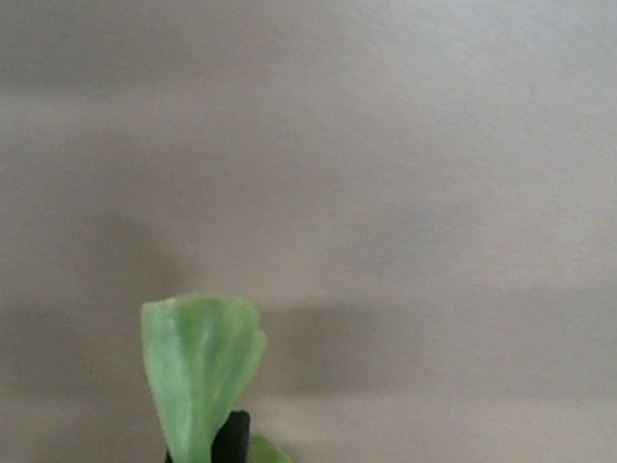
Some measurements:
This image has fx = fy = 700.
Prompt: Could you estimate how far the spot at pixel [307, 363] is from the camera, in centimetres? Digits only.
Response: 19.9

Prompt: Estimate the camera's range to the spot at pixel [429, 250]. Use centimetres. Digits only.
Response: 18.9

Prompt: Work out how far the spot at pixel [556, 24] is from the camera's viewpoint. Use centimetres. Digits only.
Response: 16.9

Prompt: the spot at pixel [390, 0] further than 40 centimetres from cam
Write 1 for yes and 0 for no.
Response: 0

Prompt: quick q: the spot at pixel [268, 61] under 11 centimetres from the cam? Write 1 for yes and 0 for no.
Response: 0

